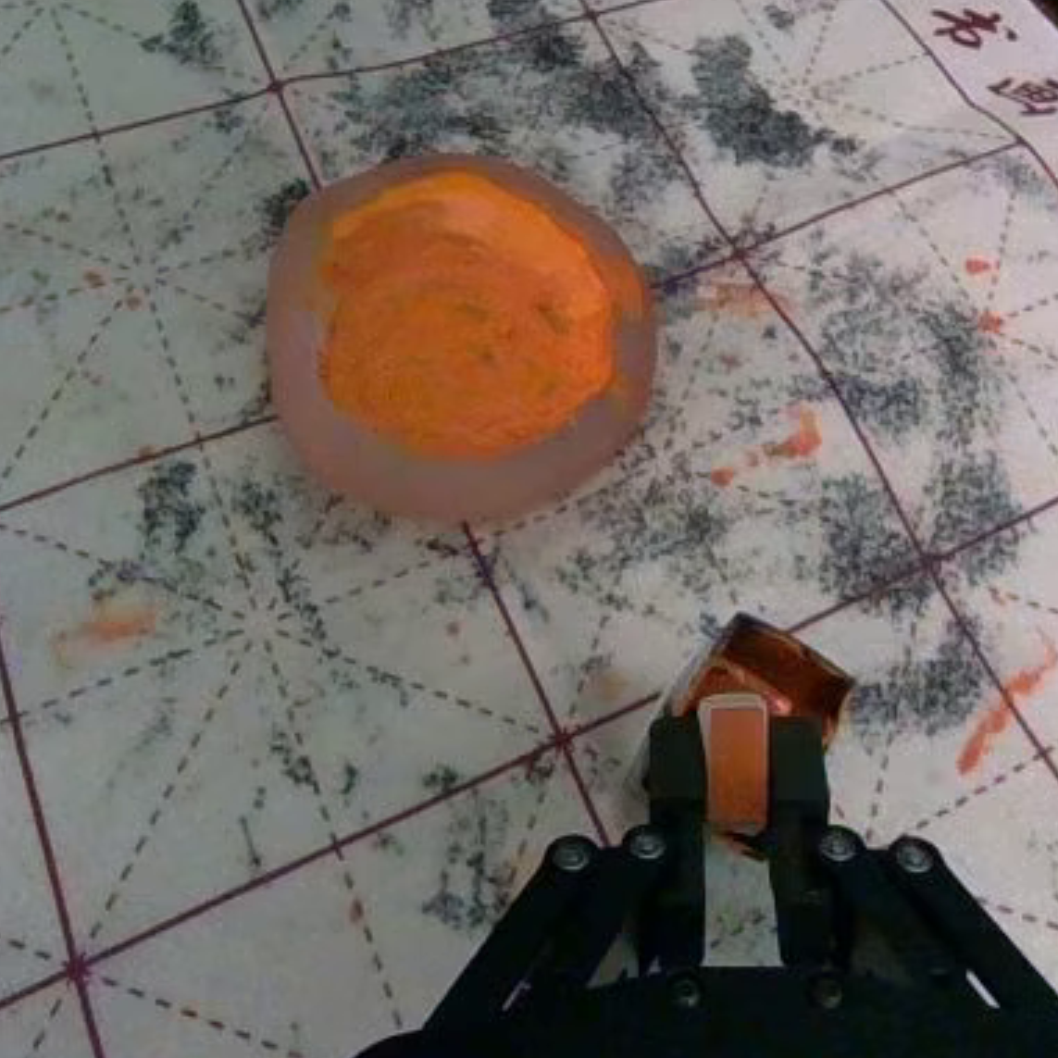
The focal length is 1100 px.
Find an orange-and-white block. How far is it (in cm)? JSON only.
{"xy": [737, 759], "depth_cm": 15.2}
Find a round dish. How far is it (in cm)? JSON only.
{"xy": [459, 487], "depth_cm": 24.7}
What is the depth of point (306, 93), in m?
0.308
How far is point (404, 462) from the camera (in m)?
0.245
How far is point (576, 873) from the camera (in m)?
0.128
